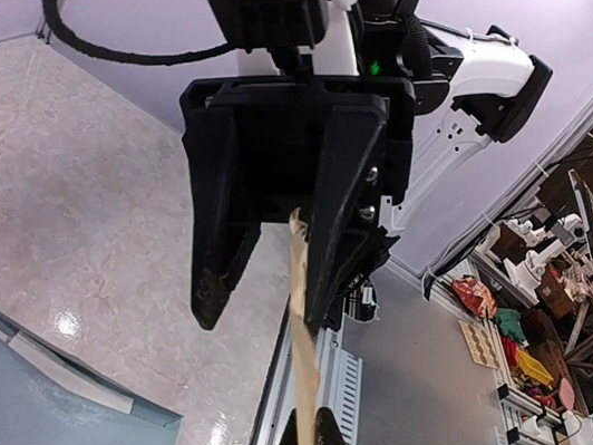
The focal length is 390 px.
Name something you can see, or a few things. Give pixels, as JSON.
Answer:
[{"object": "sheet", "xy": [304, 360]}]

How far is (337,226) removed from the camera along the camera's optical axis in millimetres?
121

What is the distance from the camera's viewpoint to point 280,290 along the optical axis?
55.9 cm

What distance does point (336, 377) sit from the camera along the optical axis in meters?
0.493

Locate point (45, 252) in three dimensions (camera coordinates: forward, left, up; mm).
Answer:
(369, 274, -32)

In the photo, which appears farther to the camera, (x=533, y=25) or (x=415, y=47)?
(x=533, y=25)

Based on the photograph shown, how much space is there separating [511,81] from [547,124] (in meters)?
0.396

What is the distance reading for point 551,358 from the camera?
8.736ft

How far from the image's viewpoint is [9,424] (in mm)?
232

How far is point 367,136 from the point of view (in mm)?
130

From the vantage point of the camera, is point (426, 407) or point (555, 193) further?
point (555, 193)

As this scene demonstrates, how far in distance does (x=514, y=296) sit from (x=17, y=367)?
138.1cm

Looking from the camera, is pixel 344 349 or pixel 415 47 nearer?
pixel 415 47

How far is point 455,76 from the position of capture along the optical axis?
0.931 feet

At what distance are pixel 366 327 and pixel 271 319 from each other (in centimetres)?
18.1

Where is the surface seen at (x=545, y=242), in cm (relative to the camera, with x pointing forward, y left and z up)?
(119.5, -87.5, -6.9)

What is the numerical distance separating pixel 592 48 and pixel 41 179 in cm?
92.6

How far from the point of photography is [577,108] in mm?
605
